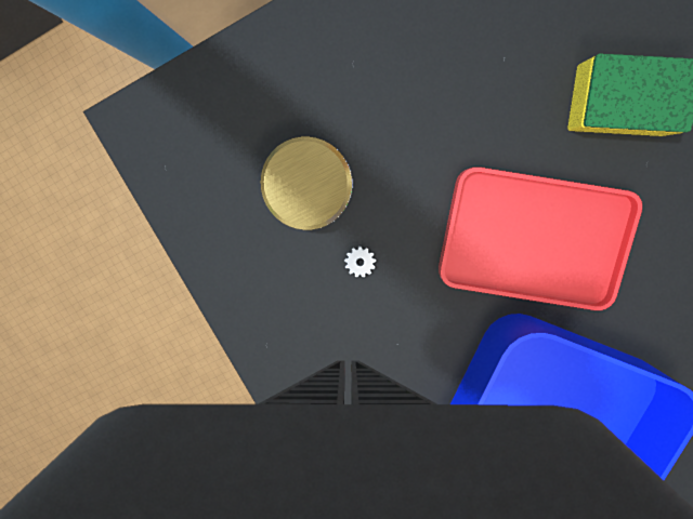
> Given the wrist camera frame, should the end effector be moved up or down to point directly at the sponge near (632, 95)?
up
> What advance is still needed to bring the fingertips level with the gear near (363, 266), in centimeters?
25.4 cm
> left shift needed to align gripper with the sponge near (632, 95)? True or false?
false
